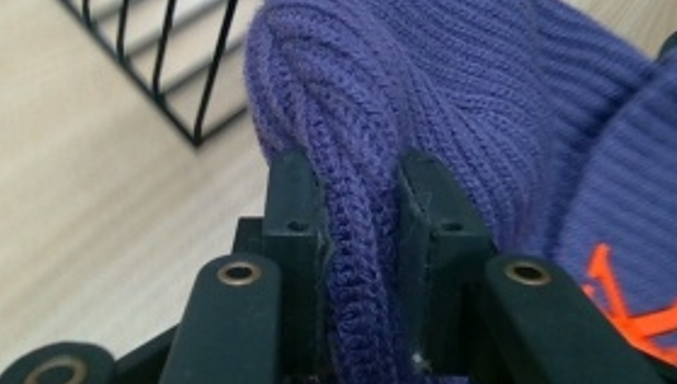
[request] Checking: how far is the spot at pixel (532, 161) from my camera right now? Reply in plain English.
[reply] 144 millimetres or so.
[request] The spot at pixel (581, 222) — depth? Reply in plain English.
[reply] The spot at pixel (581, 222) sits about 180 millimetres away.
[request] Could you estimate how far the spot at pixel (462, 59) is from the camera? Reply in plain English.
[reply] Roughly 152 millimetres from the viewpoint.
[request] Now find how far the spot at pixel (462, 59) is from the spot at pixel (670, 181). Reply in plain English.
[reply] About 91 millimetres, straight-line.
